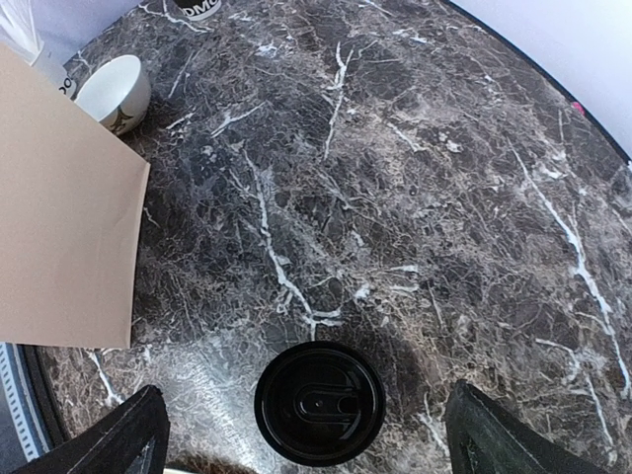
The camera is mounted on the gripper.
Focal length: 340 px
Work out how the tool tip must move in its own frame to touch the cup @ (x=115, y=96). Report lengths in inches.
9 inches to the left, 4 inches up, 12 inches forward

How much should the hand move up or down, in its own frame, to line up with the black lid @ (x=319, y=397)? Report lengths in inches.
4 inches down

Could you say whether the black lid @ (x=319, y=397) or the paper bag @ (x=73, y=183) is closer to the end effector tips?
The black lid

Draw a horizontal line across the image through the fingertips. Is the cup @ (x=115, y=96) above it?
Yes

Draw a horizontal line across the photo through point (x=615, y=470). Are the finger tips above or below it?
Above

